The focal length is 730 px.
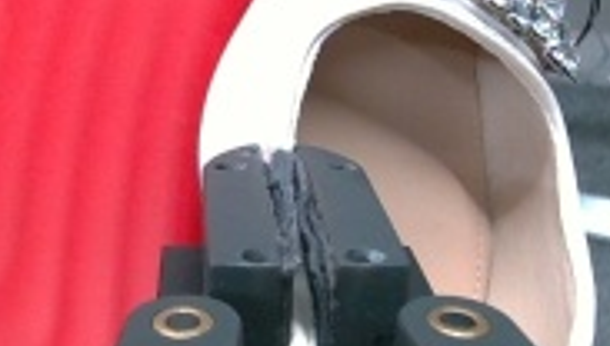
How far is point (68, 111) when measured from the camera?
0.209 m

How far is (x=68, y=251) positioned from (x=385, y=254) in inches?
5.59

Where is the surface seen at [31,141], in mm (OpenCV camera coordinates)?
(-83, -10, 211)

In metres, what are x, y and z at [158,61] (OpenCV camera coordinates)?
(-0.042, -0.032, 0.201)

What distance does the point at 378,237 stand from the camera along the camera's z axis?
86mm

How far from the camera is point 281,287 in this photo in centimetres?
8.1

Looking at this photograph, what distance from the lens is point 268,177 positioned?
0.109m

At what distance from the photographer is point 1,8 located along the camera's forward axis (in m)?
0.221

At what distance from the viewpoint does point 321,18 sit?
5.53 inches

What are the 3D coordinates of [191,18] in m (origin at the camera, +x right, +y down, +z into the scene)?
(-0.032, -0.043, 0.200)

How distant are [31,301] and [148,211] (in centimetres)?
4.6

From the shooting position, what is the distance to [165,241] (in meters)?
0.192

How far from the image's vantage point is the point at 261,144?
0.411 ft

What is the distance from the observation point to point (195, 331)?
0.235 ft
